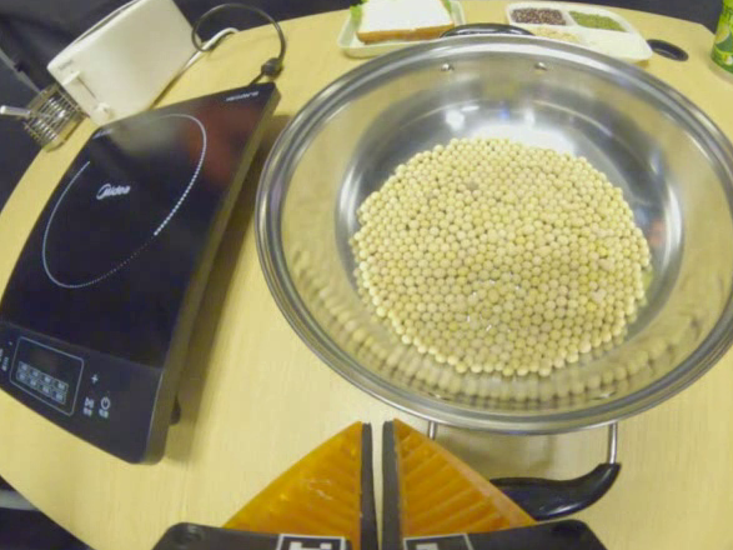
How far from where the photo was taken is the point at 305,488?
0.099 meters

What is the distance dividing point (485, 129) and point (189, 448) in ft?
1.110

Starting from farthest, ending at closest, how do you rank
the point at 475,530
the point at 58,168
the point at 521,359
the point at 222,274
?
the point at 58,168 → the point at 222,274 → the point at 521,359 → the point at 475,530

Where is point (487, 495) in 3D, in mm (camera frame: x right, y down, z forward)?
(33, 68, 91)

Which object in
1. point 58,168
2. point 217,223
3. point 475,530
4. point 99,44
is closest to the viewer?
point 475,530

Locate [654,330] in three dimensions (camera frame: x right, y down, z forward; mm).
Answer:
(157, 35, 177)

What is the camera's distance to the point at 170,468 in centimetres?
23.6

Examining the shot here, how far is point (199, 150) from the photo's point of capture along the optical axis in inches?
11.81

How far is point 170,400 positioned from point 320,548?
0.195 meters

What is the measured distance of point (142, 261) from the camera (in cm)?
25.7

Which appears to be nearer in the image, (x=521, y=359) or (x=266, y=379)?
(x=521, y=359)

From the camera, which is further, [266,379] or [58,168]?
[58,168]

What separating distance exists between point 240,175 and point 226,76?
0.294 metres

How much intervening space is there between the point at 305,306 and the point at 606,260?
18.2cm

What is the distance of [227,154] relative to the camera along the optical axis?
288 millimetres

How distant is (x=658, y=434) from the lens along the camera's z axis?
0.169m

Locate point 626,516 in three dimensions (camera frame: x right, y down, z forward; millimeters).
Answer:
(144, 153, 150)

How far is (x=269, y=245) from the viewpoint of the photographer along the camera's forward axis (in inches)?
8.38

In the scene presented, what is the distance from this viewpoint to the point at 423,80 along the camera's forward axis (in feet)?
0.847

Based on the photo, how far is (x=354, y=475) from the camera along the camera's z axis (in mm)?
107

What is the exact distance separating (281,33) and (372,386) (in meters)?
0.549

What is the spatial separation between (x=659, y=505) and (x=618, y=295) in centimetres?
14.9

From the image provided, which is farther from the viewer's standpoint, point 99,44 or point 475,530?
point 99,44
